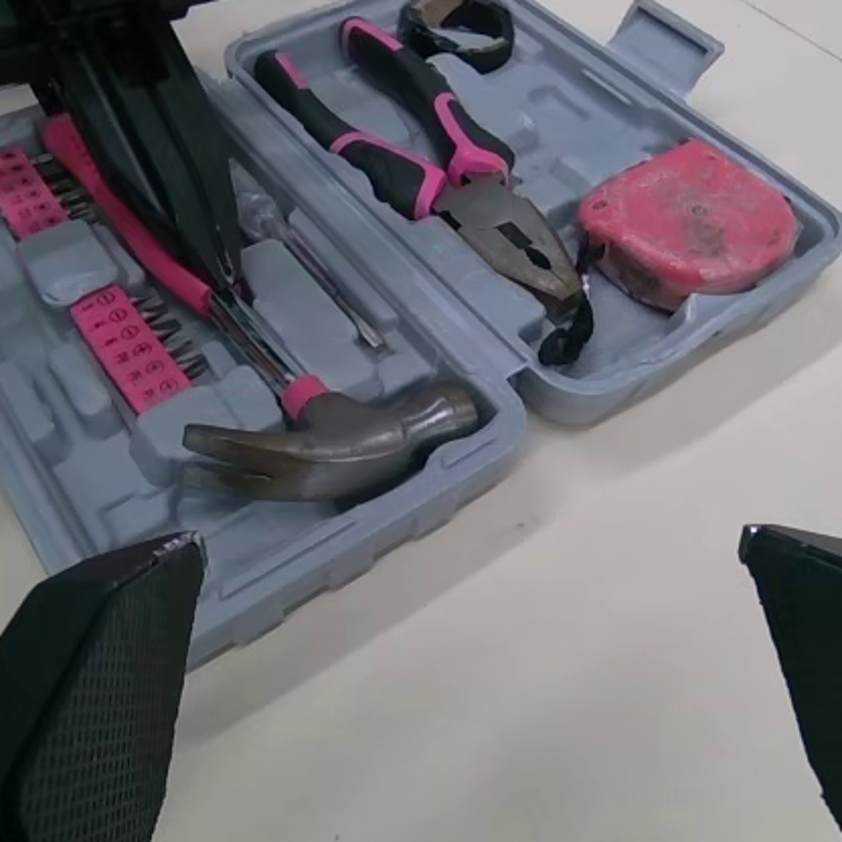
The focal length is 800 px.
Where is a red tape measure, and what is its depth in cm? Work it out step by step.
Pixel: (689, 205)
Opposite edges: (598, 270), (775, 189)
Span in pixels = √((775 − 598)² + (270 − 189)²) = 195 px
True span ≈ 6.1 cm
Distance from the camera = focal length × true span ÷ span in pixels = 800 × 6.1 ÷ 195 = 25.0 cm
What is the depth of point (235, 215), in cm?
22.8
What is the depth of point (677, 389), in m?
0.232
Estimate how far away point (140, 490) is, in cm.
20.1
